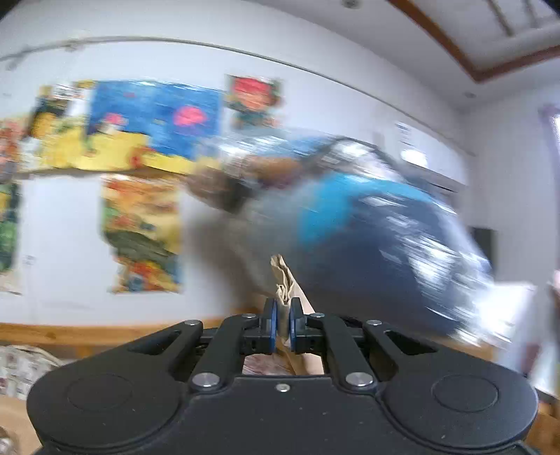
Prompt: Give the depth of the spot at pixel 447,125 relative to the camera.
A. 242.3cm
B. 168.7cm
Response: B

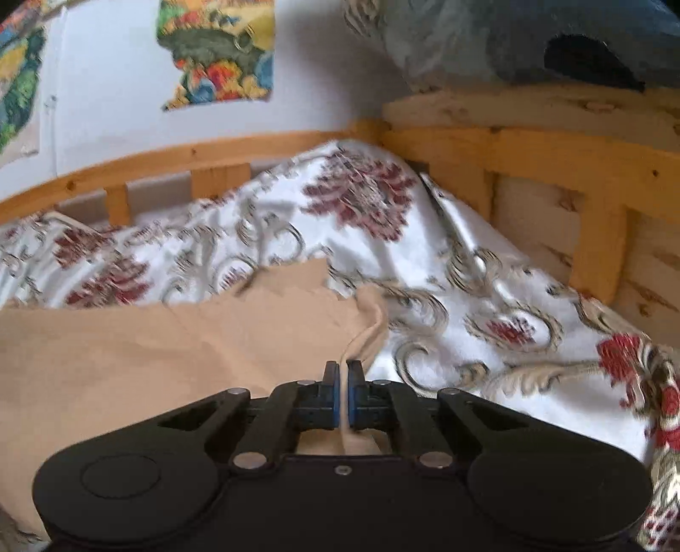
Prompt: Give the depth of the spot at pixel 568,173 relative to the camera.
A. 12.2cm
B. 22.7cm
C. 3.5cm
D. 6.6cm
Response: B

